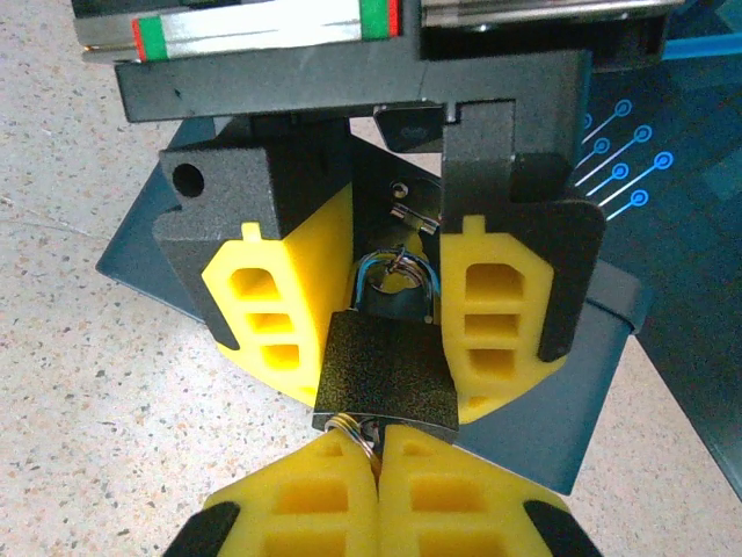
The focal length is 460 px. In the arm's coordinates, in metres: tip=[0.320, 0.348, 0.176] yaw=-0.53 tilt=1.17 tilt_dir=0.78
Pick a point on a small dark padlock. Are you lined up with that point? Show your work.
Small dark padlock: at (388, 373)
Going straight down, the gripper lands at: (193, 541)
Gap right in the picture ≈ 0.001 m
Gap up in the picture ≈ 0.017 m
Picture right, in the arm's axes = (cos(yaw), sin(yaw)) = (cos(-0.53), sin(-0.53)) = (0.863, -0.506)
Picture up, in the arm's axes = (-sin(yaw), cos(yaw)) = (0.506, 0.863)
Move = gap right × picture right + gap up × picture up = 0.001 × (0.863, -0.506) + 0.017 × (0.506, 0.863) = (0.009, 0.014) m
Target = tip + move = (0.320, 0.348) + (0.009, 0.014) = (0.329, 0.362) m
Distance to move = √(0.009² + 0.014²) = 0.017 m
Lined up (within 0.02 m)? 0.017 < 0.02, so yes
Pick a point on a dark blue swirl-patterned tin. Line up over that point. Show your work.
Dark blue swirl-patterned tin: at (145, 248)
Going straight down, the gripper lands at: (193, 541)
Gap right in the picture ≈ -0.056 m
Gap up in the picture ≈ 0.064 m
Picture right, in the arm's axes = (cos(yaw), sin(yaw)) = (cos(-0.53), sin(-0.53)) = (0.863, -0.506)
Picture up, in the arm's axes = (-sin(yaw), cos(yaw)) = (0.506, 0.863)
Move = gap right × picture right + gap up × picture up = -0.056 × (0.863, -0.506) + 0.064 × (0.506, 0.863) = (-0.016, 0.084) m
Target = tip + move = (0.320, 0.348) + (-0.016, 0.084) = (0.304, 0.432) m
Distance to move = √((-0.016)² + 0.084²) = 0.086 m
Lined up before the move (within 0.02 m)? 0.086 ≥ 0.02, so no
